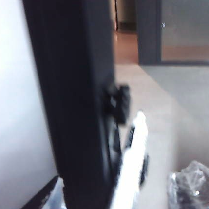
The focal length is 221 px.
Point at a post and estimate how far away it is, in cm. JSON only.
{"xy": [70, 73], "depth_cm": 10.1}
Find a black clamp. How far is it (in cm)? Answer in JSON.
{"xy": [119, 102], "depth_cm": 11.4}
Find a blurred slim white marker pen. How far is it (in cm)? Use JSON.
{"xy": [133, 160], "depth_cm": 14.0}
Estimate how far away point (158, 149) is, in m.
1.436
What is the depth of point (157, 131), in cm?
161.5
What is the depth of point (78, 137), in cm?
11.4
